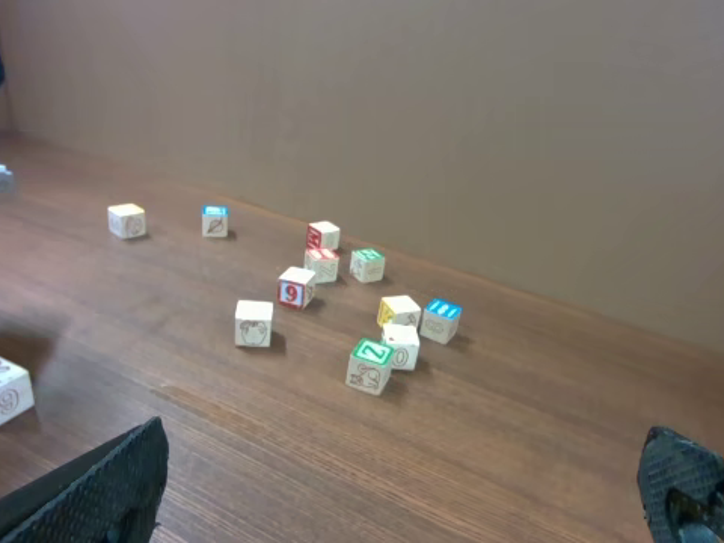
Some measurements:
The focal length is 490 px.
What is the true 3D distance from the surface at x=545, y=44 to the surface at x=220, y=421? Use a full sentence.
The Euclidean distance from the surface at x=545, y=44 to the surface at x=220, y=421 measures 48.6 cm.
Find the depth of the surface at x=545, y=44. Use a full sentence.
The camera's distance to the surface at x=545, y=44 comes out to 51.1 cm.
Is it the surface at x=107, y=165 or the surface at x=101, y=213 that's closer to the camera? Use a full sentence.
For the surface at x=107, y=165 versus the surface at x=101, y=213, closer to the camera is the surface at x=101, y=213.
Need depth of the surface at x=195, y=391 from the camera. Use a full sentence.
Looking through the camera, the surface at x=195, y=391 is about 37.4 cm away.
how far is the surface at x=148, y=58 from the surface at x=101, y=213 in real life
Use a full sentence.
The segment joining the surface at x=101, y=213 and the surface at x=148, y=58 has a length of 26.3 cm.
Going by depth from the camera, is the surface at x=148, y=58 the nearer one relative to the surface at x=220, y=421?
No.
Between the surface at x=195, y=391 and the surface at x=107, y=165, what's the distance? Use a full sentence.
The segment joining the surface at x=195, y=391 and the surface at x=107, y=165 has a length of 60.0 cm.
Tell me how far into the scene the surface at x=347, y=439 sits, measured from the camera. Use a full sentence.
The depth of the surface at x=347, y=439 is 34.7 cm.
